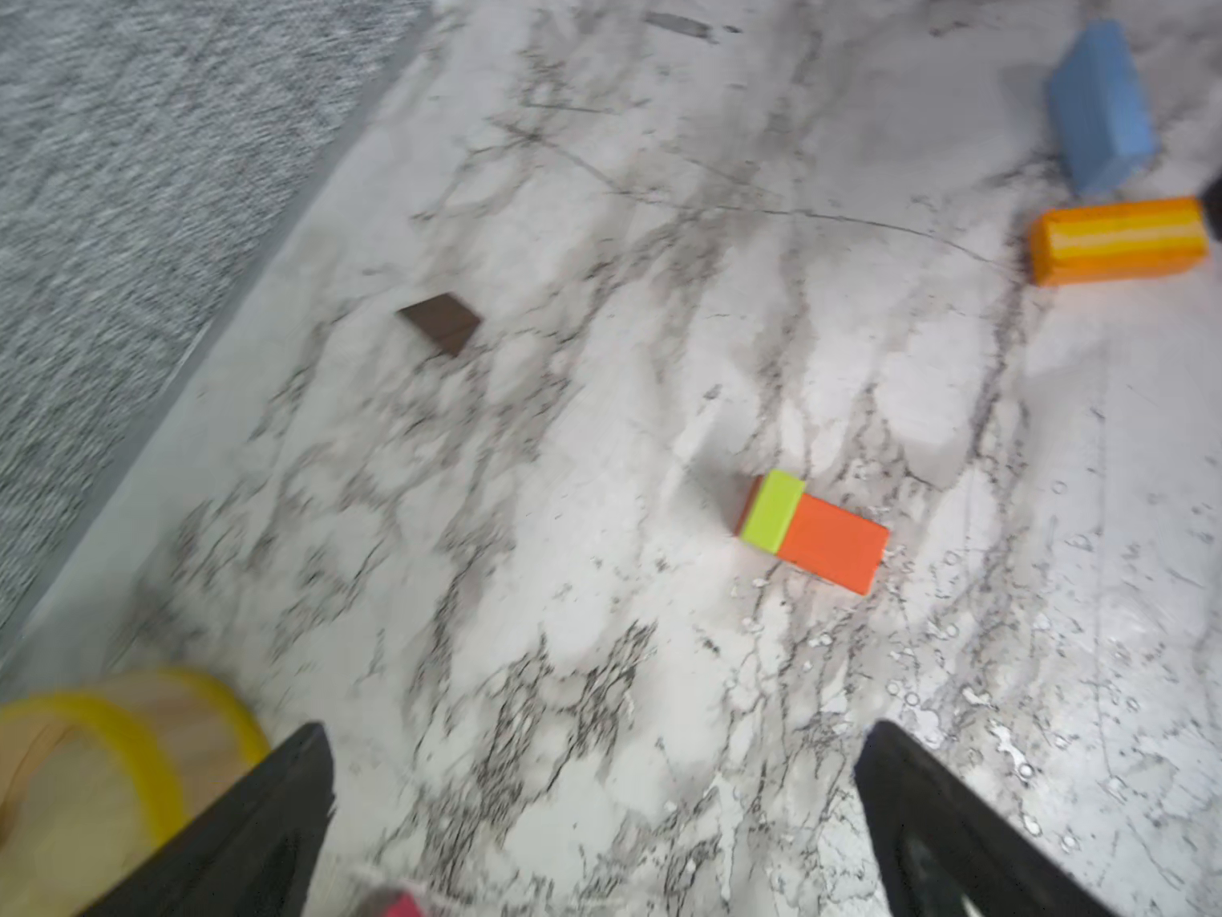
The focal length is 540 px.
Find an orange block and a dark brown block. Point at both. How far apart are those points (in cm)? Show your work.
Orange block: pixel (832, 544), depth ~ 23.7 cm
Dark brown block: pixel (442, 317), depth ~ 29.8 cm
Gap in the image plane ~ 21.7 cm
Depth gap = 29.8 - 23.7 = 6.1 cm
Straight-line distance = sqrt(gap in the image plane**2 + depth gap**2) = sqrt(21.7**2 + 6.1**2) = 22.5 cm
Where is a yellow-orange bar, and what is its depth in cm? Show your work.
Location: (1137, 240)
Edges: (1115, 205), (1122, 278)
Size in the image = sqrt((1122 - 1115)**2 + (278 - 205)**2) = 73 px
Physical size ~ 3.0 cm
Distance from the camera = focal length * physical size / size in the image = 540 * 3.0 / 73 = 22.2 cm
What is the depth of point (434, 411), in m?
0.306
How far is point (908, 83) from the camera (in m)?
0.279
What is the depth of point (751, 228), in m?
0.284
